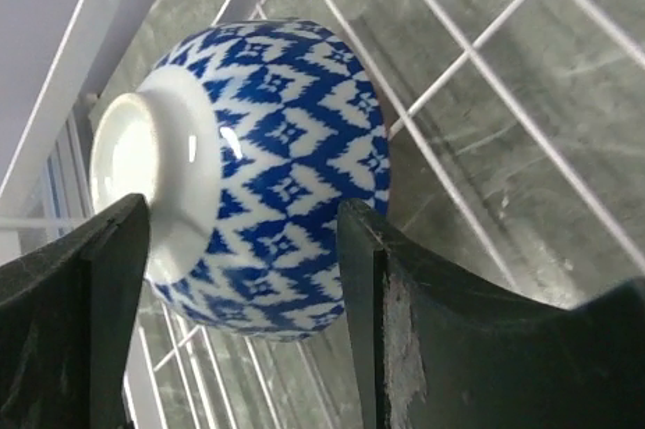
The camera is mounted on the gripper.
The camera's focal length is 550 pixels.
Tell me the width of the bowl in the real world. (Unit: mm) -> 99 mm
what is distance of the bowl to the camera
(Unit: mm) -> 150 mm
